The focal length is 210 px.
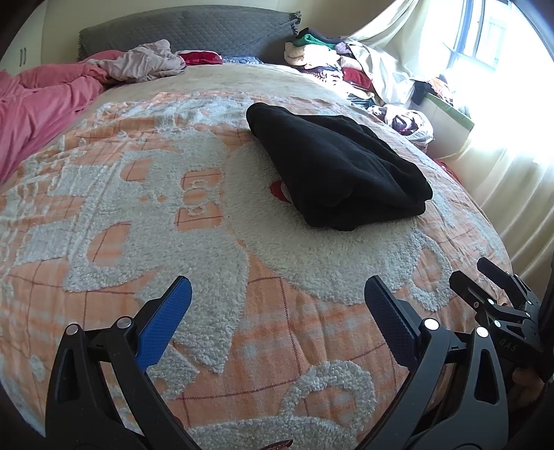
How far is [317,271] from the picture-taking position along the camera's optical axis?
0.565 ft

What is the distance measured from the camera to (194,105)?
0.427m

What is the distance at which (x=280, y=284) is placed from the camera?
0.159m

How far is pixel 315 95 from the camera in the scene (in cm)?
72.5

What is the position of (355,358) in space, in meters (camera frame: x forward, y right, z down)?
(0.127, 0.059, 0.103)

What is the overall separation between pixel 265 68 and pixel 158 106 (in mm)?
1135

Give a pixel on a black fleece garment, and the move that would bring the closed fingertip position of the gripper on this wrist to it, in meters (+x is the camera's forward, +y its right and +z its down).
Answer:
(332, 163), offset (0.050, 0.050, -0.086)

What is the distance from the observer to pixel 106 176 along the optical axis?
21.3cm

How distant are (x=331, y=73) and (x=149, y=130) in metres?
1.553

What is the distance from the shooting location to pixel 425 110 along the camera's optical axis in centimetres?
138.1

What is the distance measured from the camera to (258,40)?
1.429 meters

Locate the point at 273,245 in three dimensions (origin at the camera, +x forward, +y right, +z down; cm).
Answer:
(18.4, -0.3, 2.2)

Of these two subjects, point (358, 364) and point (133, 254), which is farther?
point (133, 254)

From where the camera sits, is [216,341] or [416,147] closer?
[216,341]

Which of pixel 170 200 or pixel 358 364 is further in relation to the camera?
pixel 170 200

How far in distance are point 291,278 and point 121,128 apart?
15.63 inches

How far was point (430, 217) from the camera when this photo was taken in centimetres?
26.1

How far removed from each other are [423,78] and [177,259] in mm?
2236
